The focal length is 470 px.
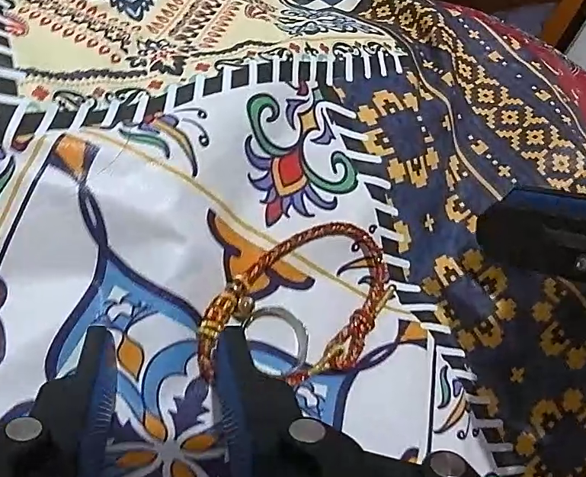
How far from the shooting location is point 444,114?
0.20 metres

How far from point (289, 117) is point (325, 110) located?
18 mm

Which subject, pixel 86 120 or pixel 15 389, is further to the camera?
pixel 86 120

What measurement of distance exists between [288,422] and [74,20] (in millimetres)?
150

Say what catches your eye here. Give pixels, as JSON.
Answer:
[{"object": "silver ring", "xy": [281, 332]}]

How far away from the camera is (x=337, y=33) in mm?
190

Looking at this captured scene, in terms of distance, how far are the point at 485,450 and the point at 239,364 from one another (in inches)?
3.90

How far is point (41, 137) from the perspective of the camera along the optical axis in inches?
4.55

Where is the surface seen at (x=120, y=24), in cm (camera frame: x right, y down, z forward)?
(-6.3, -8.3, 15.7)

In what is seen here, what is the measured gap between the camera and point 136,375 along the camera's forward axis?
0.382 ft

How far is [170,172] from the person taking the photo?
0.13 meters

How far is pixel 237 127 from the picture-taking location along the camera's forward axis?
0.14m

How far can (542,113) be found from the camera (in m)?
0.20

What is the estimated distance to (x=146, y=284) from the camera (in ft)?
0.41

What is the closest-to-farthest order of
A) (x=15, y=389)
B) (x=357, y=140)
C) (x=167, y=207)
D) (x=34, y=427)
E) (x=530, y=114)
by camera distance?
1. (x=34, y=427)
2. (x=15, y=389)
3. (x=167, y=207)
4. (x=357, y=140)
5. (x=530, y=114)

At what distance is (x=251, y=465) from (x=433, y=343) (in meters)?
0.10

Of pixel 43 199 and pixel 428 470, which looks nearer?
pixel 428 470

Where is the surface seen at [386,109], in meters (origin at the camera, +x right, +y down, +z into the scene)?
(0.040, -0.051, 0.185)
